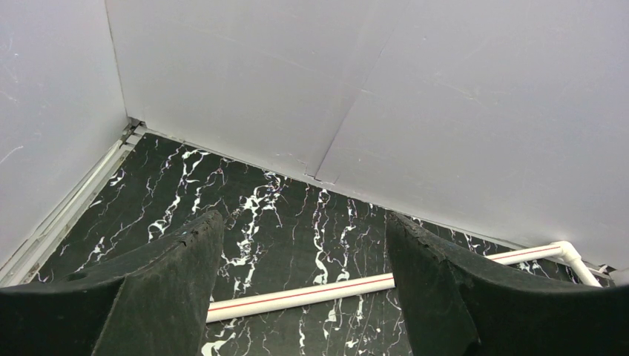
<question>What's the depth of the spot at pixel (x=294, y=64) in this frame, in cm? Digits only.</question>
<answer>49.8</answer>
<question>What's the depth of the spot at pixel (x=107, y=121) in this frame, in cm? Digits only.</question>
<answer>58.4</answer>
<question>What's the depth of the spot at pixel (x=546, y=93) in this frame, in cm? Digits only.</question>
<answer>47.4</answer>
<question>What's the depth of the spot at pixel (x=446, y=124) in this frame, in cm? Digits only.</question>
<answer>53.6</answer>
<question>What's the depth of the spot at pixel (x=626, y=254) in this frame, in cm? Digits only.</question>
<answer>72.8</answer>
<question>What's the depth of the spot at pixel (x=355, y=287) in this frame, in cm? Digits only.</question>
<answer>52.2</answer>
